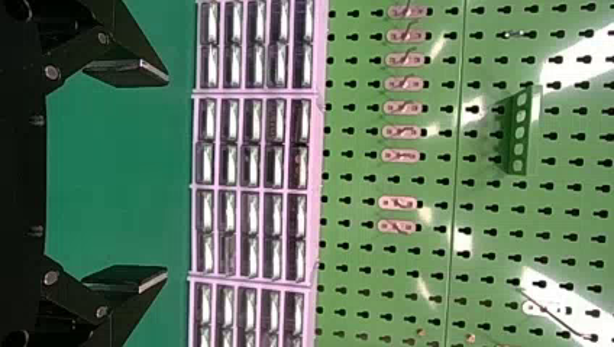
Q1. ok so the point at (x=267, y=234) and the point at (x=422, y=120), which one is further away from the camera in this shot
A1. the point at (x=422, y=120)

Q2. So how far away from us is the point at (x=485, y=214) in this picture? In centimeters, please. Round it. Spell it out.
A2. sixty-three centimetres

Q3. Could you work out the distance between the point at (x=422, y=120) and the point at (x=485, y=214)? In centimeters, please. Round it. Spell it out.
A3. twenty-three centimetres

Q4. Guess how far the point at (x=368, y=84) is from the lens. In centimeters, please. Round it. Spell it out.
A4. sixty-six centimetres

